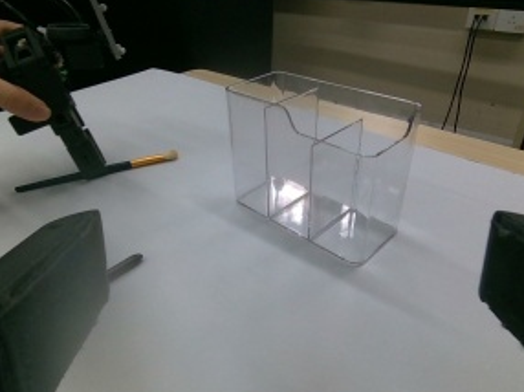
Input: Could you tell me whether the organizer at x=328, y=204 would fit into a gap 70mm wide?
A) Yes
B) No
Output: B
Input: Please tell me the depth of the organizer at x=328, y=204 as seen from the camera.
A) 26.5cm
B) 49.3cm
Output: A
